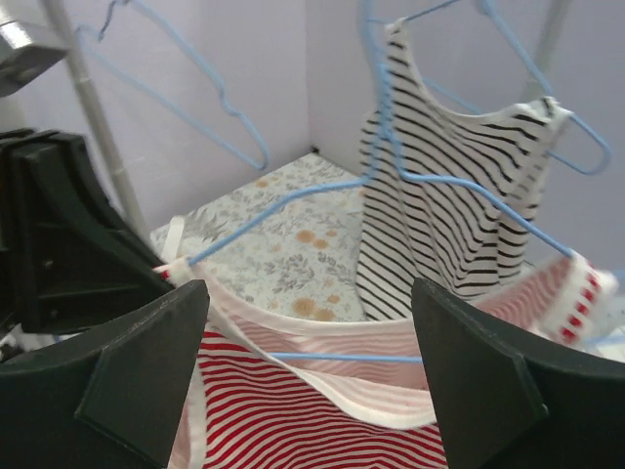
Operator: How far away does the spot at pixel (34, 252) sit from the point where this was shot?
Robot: ~18.6 cm
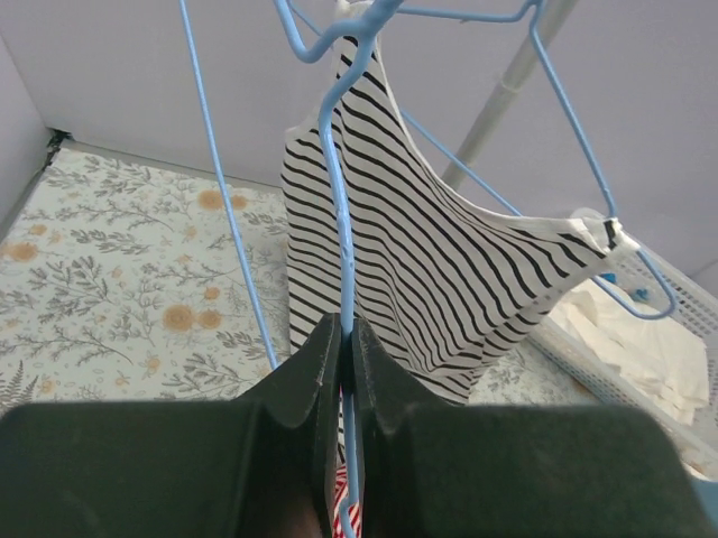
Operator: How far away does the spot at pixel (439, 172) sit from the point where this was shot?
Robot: ~69.2 cm
